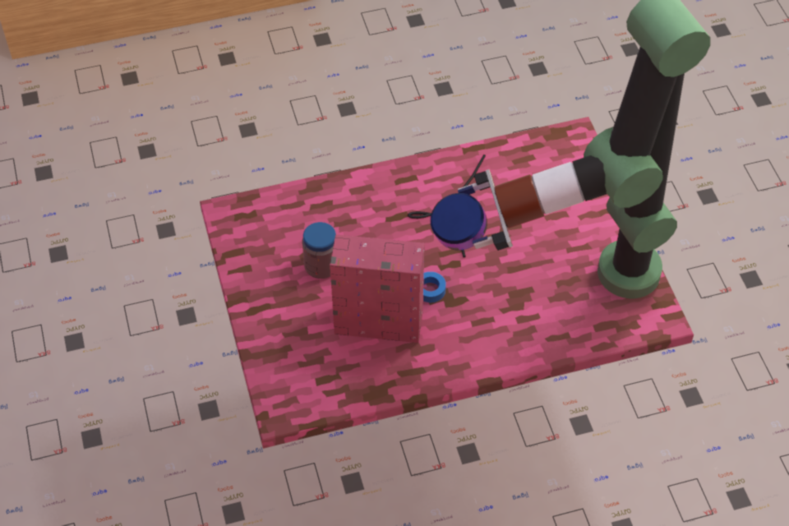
Query: distance camera the jar located at (x=318, y=249)
Result: 2.52 m
Query: What's the z-distance of the can located at (x=459, y=221) from the camera?
Result: 2.22 m
Query: Would the spot at (x=660, y=250) be more than 6 m from the camera in this shot? Write 1 for yes and 0 for no.
Result: 0
Query: Is the spot at (x=665, y=255) located more distant from the camera compared to the spot at (x=616, y=220)? Write 1 for yes and 0 for no.
Result: 1
